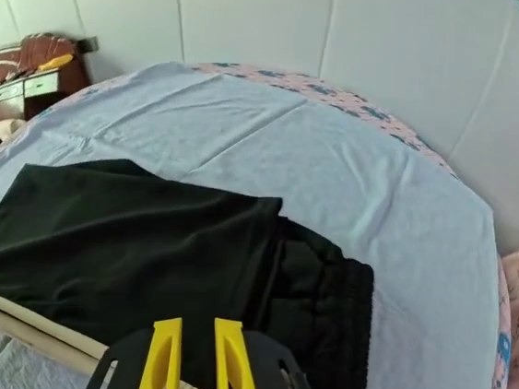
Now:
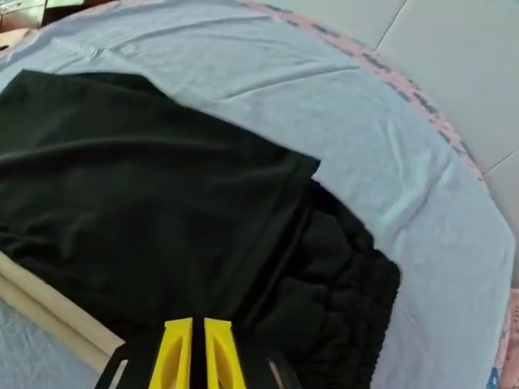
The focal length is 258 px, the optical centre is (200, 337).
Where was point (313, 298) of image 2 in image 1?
[300, 310]
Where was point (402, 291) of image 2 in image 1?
[382, 287]
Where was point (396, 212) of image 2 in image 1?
[365, 222]
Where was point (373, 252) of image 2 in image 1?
[344, 260]
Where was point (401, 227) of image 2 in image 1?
[373, 234]
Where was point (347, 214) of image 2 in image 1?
[315, 237]
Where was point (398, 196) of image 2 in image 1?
[364, 208]
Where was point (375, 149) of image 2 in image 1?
[335, 173]
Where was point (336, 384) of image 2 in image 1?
[337, 375]
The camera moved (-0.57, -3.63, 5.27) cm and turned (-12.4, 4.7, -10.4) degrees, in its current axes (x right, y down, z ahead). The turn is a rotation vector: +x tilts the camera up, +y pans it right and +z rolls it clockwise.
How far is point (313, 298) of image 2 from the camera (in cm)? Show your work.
In image 1: (300, 310)
Lens distortion: too large to triangulate
Depth by eye ≈ 23.1 cm
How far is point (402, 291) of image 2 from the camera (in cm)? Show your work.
In image 1: (382, 287)
Lens distortion: too large to triangulate
Depth by eye ≈ 31.4 cm
